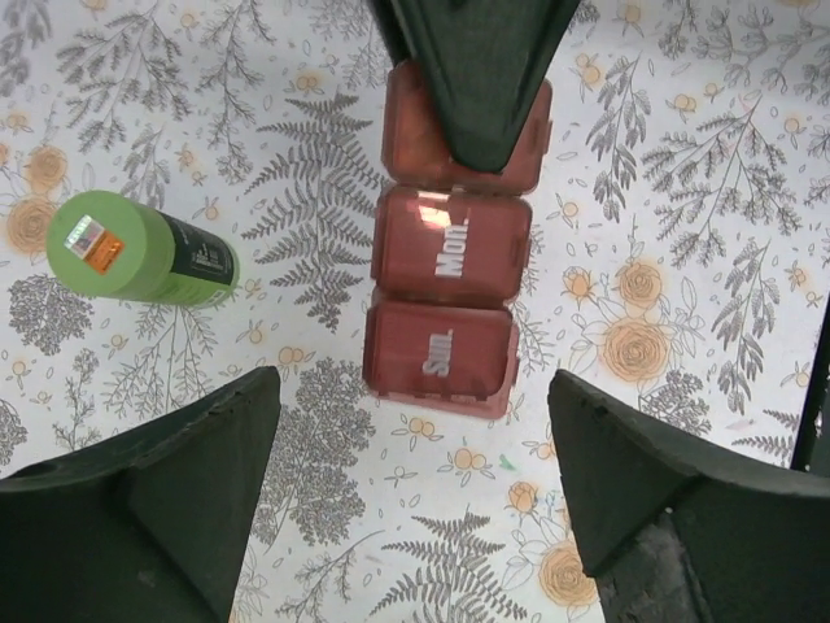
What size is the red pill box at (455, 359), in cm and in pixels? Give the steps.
Real size ≈ 4.0 cm
Edge pixels: (365, 352), (516, 365)
Size in pixels = sqrt((516 - 365)^2 + (365 - 352)^2) = 152 px
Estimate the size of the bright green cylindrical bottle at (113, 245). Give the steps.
Real size ≈ 10.8 cm
Edge pixels: (46, 238), (236, 258)
Size in pixels = sqrt((236 - 46)^2 + (258 - 238)^2) = 191 px
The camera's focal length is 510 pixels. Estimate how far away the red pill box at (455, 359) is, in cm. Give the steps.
Depth = focal length * real size / size in pixels = 510 * 4.0 / 152 = 13.4 cm
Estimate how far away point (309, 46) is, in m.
0.34
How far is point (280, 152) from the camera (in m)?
0.34
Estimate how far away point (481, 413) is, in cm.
13.3
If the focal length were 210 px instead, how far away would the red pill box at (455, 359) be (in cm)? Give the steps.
Depth = focal length * real size / size in pixels = 210 * 4.0 / 152 = 5.5 cm
